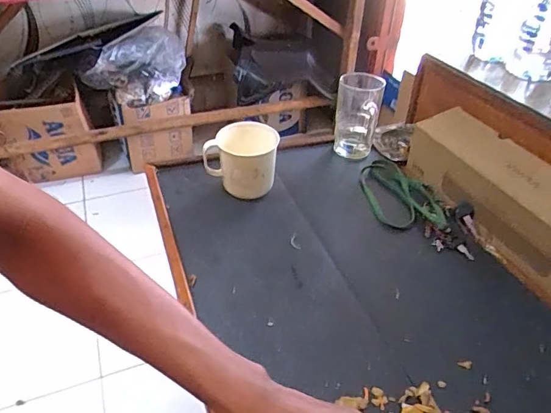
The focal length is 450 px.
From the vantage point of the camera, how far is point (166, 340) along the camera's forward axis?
0.341m

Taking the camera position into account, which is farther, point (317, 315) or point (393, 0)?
point (393, 0)

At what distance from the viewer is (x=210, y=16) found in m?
1.923

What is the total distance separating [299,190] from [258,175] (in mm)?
84

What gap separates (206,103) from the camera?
2044 millimetres

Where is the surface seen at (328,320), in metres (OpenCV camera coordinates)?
(0.063, 0.134, 0.526)

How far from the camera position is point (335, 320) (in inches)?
20.68

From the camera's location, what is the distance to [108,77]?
1.665 meters

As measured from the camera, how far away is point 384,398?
1.479 feet

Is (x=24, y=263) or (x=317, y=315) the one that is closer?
(x=24, y=263)

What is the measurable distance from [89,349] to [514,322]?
1.006 metres

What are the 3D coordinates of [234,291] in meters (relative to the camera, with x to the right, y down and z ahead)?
(-0.051, 0.106, 0.558)

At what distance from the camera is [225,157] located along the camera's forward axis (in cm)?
64.6

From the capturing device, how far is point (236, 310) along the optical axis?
53.7cm

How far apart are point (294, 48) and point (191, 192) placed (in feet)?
4.220

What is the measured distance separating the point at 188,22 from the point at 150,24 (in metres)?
0.236

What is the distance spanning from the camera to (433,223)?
2.087 feet

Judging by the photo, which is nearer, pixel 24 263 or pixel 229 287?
pixel 24 263

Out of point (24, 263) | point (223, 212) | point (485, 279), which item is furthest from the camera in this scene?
point (223, 212)

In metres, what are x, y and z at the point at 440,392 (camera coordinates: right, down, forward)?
(0.168, 0.189, 0.452)

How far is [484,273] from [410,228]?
0.372 ft

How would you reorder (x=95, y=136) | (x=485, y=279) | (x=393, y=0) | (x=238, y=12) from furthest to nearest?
(x=238, y=12) → (x=95, y=136) → (x=393, y=0) → (x=485, y=279)

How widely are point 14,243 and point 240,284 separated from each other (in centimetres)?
29.1
